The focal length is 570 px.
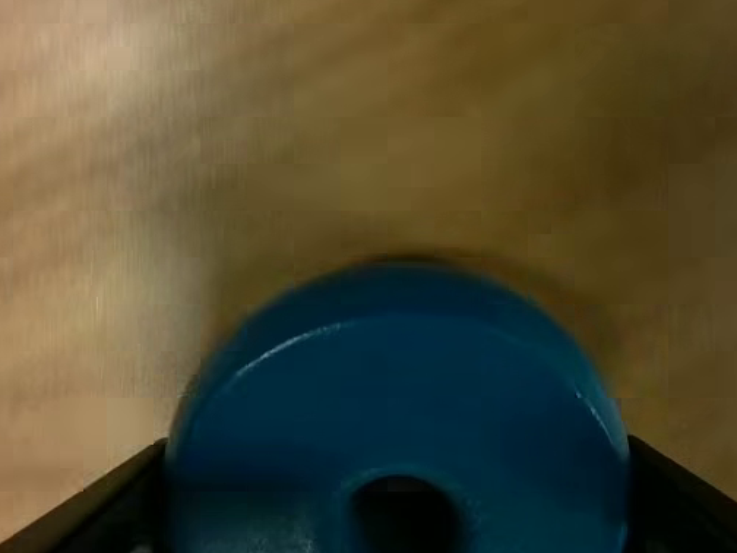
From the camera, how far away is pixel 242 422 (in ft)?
0.23

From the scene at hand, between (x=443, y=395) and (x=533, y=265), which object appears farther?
(x=533, y=265)

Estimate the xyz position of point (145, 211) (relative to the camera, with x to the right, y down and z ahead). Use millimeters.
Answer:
(-35, -10, 90)

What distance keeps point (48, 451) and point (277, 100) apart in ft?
0.25

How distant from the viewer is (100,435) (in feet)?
0.34

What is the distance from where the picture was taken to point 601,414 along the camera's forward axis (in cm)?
6.9

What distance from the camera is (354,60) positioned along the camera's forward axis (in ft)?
0.27

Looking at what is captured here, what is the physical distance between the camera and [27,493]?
0.11 m

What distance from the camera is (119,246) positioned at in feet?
0.30

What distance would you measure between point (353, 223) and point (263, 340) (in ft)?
0.09

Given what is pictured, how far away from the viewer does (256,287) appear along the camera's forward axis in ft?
0.31

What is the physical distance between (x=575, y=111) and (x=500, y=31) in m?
0.02

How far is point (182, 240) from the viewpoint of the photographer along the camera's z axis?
9.2 cm

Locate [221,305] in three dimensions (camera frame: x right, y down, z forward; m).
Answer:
(-0.024, 0.005, 0.095)

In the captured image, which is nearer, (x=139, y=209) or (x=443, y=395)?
(x=443, y=395)

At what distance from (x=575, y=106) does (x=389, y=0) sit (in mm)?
31

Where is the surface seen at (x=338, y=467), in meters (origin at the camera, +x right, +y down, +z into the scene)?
(-0.004, 0.023, 0.070)

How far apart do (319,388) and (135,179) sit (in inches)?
1.81

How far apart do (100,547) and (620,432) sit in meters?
0.06

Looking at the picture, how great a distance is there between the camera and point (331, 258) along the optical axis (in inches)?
3.62

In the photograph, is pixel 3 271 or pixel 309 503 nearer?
pixel 309 503
